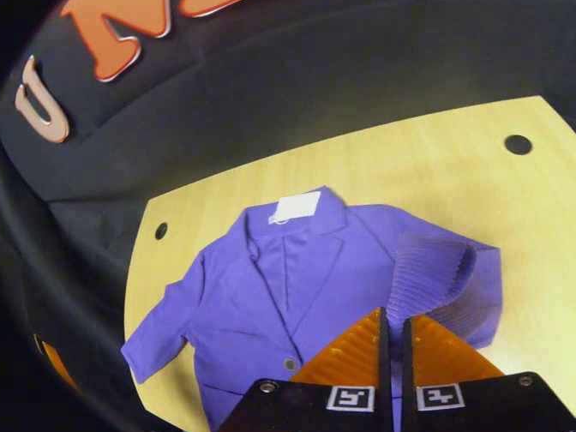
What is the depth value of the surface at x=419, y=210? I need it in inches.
About 15.1 inches.
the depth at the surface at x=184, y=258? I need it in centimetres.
About 59.2 centimetres.
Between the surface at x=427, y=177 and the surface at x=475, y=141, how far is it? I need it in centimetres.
About 13.1 centimetres.
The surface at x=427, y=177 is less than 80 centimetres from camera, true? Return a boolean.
True
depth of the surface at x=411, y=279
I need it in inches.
About 5.5 inches.
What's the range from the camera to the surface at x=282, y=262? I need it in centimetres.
About 45.3 centimetres.
